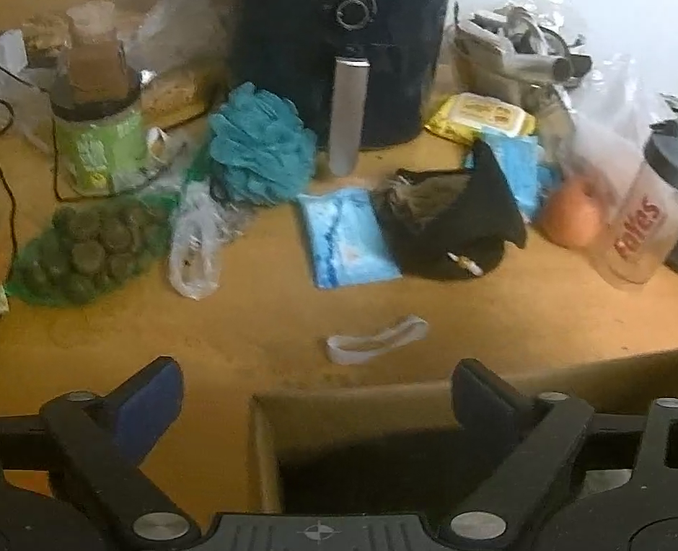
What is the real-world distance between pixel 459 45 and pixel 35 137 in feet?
1.798

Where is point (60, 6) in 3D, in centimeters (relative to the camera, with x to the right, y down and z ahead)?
(-45.6, -43.5, 71.3)

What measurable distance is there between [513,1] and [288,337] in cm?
63.4

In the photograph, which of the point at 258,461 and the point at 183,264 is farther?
the point at 183,264

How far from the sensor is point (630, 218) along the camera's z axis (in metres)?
0.479

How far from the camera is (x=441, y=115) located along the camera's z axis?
0.660 m

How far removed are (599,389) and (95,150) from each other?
468mm

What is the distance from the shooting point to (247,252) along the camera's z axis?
494 millimetres

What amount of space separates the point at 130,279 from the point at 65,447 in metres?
0.407

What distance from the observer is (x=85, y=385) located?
0.380 meters

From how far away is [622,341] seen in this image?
18.77 inches

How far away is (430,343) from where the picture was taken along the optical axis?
1.486 ft

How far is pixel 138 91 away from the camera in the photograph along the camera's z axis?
0.473 metres

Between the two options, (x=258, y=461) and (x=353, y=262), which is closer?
(x=258, y=461)

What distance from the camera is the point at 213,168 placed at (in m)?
0.490

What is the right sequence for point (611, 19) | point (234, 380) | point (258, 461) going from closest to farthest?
point (258, 461)
point (234, 380)
point (611, 19)

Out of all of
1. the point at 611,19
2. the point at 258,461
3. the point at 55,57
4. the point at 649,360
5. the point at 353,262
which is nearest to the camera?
the point at 258,461

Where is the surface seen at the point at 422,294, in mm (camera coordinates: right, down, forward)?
(76, 18, 488)

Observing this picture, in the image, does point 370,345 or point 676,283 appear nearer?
point 370,345

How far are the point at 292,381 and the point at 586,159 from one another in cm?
43.0

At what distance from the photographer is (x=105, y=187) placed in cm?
50.3

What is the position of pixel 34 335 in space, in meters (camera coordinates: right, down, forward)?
(-0.255, 0.054, 0.400)
